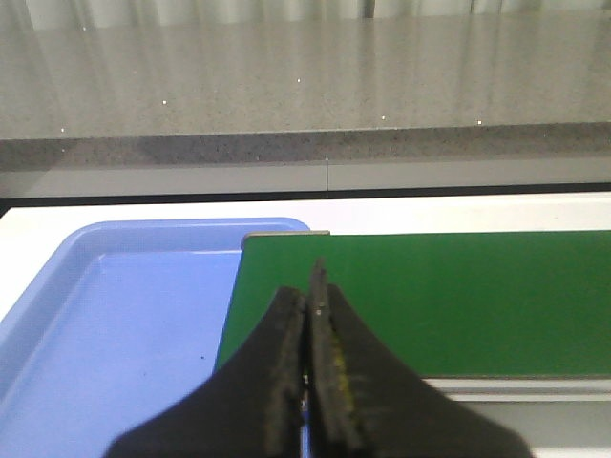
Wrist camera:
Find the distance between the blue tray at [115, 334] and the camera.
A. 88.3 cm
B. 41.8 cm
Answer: B. 41.8 cm
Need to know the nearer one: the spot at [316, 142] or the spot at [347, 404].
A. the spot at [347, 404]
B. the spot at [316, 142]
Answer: A. the spot at [347, 404]
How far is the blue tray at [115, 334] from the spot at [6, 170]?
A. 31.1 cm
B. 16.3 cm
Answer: A. 31.1 cm
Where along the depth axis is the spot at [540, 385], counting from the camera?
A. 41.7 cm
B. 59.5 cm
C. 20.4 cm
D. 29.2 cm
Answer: D. 29.2 cm
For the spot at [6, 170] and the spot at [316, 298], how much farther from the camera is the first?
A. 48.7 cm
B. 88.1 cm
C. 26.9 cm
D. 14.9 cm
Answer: A. 48.7 cm
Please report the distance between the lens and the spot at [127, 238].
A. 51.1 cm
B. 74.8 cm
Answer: A. 51.1 cm
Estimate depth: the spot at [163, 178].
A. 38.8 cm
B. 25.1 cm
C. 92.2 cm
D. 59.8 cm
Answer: D. 59.8 cm
